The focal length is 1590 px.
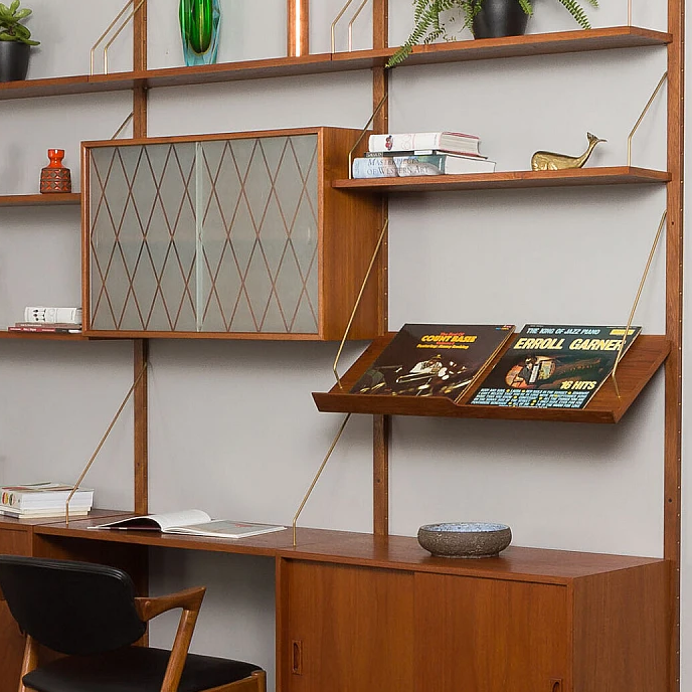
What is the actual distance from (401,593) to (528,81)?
1366 mm

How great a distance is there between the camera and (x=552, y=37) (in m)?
3.94

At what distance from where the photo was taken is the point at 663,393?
395 cm

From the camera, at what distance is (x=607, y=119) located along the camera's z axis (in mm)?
4058

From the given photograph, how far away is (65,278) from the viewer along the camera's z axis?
5.12 meters

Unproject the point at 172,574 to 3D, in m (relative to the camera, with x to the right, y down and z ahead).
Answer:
(-0.53, 0.70, 4.85)

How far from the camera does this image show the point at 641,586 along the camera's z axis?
381 cm

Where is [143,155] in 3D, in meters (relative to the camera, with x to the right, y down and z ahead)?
(-0.59, -0.55, 4.59)

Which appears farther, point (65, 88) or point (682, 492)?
point (65, 88)

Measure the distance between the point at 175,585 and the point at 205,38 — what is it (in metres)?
1.64

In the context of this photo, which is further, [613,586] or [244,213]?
[244,213]

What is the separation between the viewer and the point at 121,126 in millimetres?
4973

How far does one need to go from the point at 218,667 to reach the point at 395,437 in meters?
0.80

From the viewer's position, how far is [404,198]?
14.4 ft

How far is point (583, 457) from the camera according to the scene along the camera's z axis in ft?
13.4

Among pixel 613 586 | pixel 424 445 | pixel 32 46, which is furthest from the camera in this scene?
pixel 32 46

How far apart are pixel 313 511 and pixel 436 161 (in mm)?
1111

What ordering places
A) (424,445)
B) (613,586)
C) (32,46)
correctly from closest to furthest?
1. (613,586)
2. (424,445)
3. (32,46)

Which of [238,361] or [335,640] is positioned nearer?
[335,640]

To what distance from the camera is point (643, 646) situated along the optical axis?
3.81 meters

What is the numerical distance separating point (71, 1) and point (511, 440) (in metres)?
2.09

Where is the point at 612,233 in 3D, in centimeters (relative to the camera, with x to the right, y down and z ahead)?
(66, -28, 405)

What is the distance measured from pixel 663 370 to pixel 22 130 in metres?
2.37
